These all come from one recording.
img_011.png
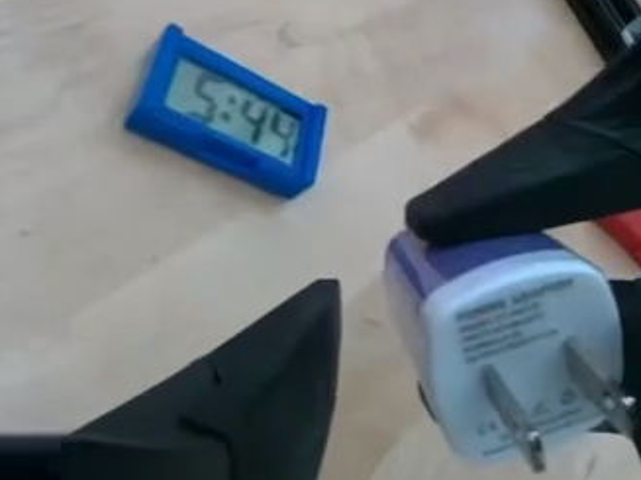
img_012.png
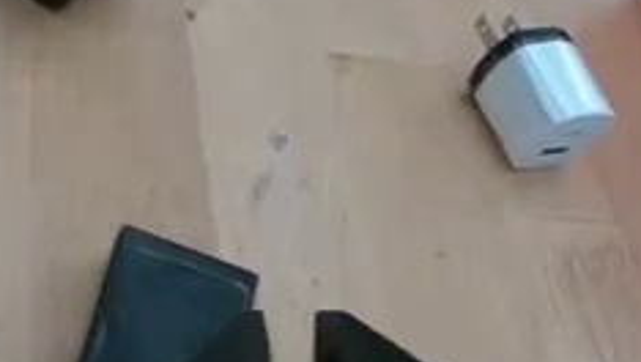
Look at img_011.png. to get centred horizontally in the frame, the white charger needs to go left.
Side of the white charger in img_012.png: right.
